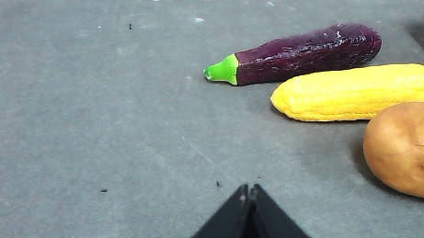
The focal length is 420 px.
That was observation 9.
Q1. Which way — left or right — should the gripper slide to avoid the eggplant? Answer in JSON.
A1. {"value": "left"}

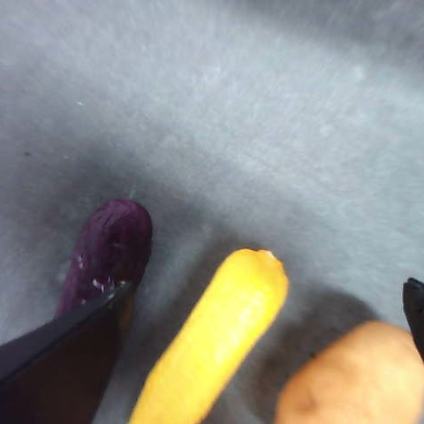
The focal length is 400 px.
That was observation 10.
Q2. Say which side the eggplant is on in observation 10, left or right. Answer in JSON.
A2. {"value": "left"}

